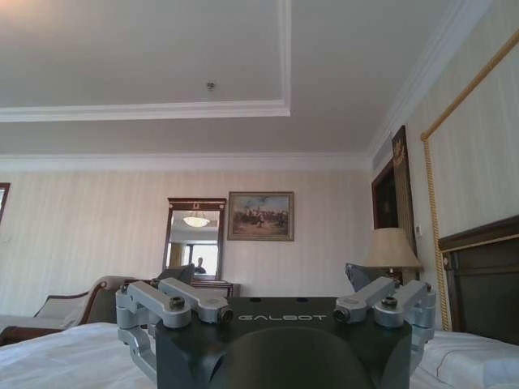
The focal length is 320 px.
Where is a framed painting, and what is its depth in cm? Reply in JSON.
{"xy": [259, 215], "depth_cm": 381.7}
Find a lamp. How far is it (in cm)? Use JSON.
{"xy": [393, 250], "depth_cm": 224.7}
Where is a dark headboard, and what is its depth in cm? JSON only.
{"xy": [482, 276], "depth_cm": 152.2}
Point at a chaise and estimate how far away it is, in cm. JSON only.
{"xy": [57, 309], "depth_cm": 363.4}
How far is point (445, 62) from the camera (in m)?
1.992
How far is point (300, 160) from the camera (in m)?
3.964
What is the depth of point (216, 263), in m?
3.678
